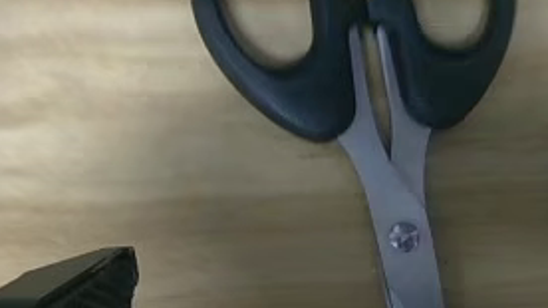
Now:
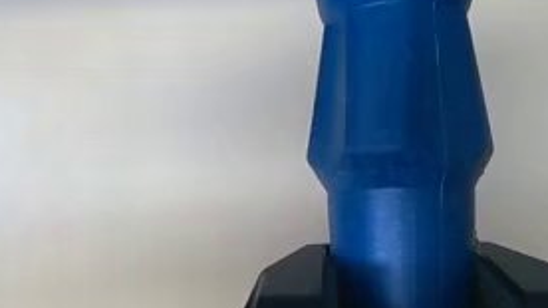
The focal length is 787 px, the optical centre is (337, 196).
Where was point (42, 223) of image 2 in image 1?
out of view
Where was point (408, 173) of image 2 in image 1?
moved
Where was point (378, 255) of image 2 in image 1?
moved
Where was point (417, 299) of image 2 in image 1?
moved
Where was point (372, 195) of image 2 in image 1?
moved
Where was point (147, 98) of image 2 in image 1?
out of view
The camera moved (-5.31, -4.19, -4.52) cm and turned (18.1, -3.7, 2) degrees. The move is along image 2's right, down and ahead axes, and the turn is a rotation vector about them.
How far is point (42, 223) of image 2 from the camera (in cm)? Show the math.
Match in image 1: out of view, so can't triangulate
Depth by eye ≈ 22.9 cm
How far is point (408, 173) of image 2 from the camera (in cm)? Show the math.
Match in image 1: it moved, so can't triangulate
Depth by eye ≈ 8.7 cm
